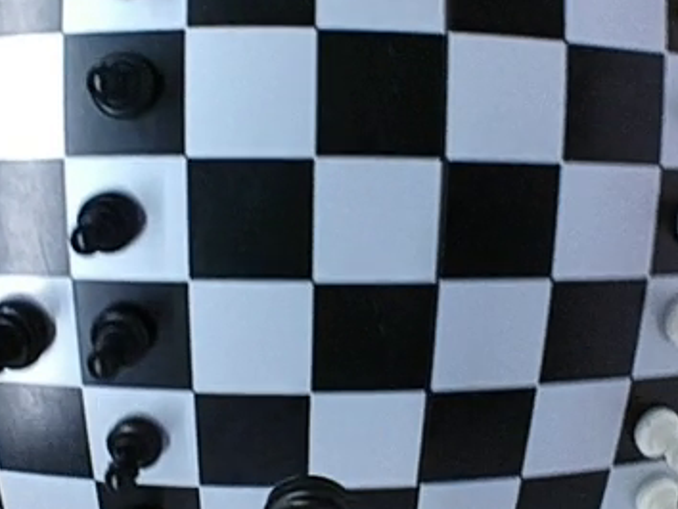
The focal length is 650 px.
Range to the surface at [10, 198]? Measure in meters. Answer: 0.153 m or so.
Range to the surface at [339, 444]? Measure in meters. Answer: 0.177 m or so.
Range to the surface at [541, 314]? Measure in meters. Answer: 0.173 m or so.
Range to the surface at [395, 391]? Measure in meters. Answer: 0.174 m or so.
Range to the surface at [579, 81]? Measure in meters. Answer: 0.158 m or so.
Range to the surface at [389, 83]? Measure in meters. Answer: 0.154 m or so.
